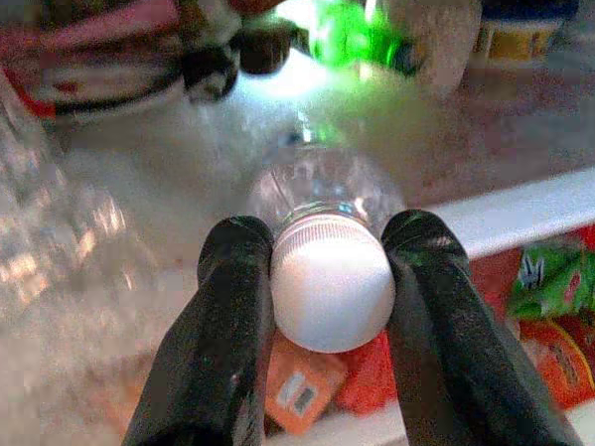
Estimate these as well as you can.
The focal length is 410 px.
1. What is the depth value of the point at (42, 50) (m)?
Roughly 0.291 m.
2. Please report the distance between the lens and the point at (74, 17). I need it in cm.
Roughly 29.9 cm.
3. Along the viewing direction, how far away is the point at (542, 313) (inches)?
Roughly 11.7 in.
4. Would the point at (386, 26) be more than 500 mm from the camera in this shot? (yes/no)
No.
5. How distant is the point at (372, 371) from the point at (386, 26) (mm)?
Roughly 299 mm.
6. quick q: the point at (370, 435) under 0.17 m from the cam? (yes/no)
No.
